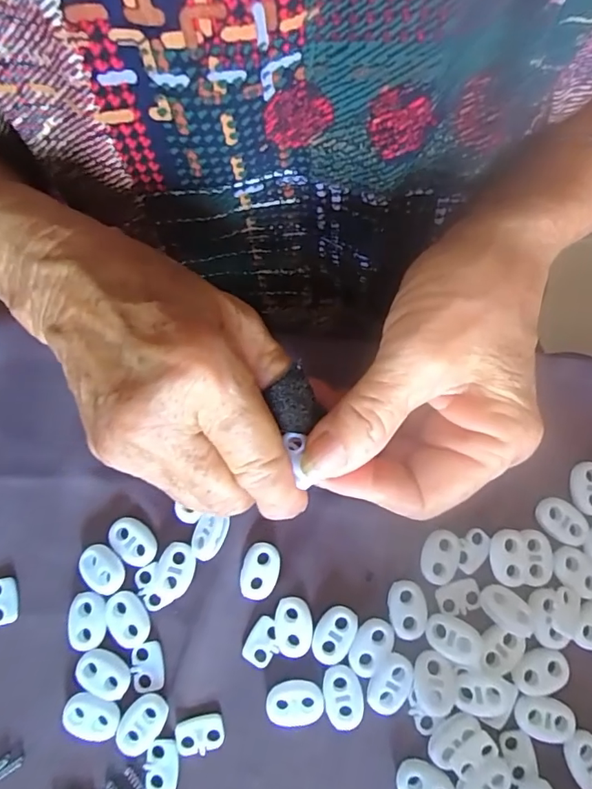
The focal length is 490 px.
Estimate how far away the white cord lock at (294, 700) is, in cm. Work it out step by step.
Endpoints: (266, 703), (324, 703)
Actual size: about 2.3 cm
Size in the image = 324 - 266 = 58 px
Distance = focal length * actual size / size in the image = 490 * 2.3 / 58 = 19.4 cm
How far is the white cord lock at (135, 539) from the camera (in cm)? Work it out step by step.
Endpoints: (116, 521), (151, 562)
Actual size: about 2.3 cm
Size in the image = sqrt((151 - 116)^2 + (562 - 521)^2) = 54 px
Distance = focal length * actual size / size in the image = 490 * 2.3 / 54 = 20.9 cm
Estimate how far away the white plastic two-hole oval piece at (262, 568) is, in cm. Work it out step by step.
Endpoints: (268, 543), (251, 600)
Actual size: about 2.5 cm
Size in the image = sqrt((268 - 251)^2 + (600 - 543)^2) = 59 px
Distance = focal length * actual size / size in the image = 490 * 2.5 / 59 = 20.8 cm
